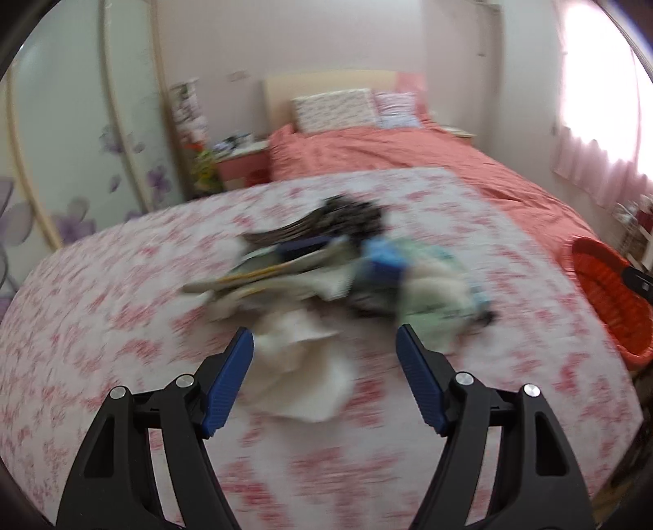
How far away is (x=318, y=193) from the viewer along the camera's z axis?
0.395 meters

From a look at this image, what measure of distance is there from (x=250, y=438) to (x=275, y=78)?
225.7cm

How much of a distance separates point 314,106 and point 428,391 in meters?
2.084

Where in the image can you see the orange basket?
(604,294)

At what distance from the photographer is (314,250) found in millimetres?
221

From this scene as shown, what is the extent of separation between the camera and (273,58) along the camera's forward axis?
154.1 centimetres

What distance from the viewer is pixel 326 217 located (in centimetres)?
26.0

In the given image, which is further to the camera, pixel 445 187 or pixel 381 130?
pixel 381 130

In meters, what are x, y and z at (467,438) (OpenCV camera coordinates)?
(0.037, 0.045, 0.047)

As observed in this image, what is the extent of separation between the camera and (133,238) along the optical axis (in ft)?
1.185

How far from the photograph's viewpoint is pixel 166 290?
0.254 meters

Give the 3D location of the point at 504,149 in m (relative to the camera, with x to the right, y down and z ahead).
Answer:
(2.129, -1.390, 2.191)

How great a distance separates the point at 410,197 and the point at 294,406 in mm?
340

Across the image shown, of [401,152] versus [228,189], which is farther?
[228,189]

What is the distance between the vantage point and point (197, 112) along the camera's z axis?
1.568 meters

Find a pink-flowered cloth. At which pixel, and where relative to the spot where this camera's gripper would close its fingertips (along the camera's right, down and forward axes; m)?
[123,310], offset (-0.248, 0.019, 0.101)

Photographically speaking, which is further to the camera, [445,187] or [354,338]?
[445,187]

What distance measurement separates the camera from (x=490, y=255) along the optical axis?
10.13 inches

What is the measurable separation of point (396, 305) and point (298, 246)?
101mm
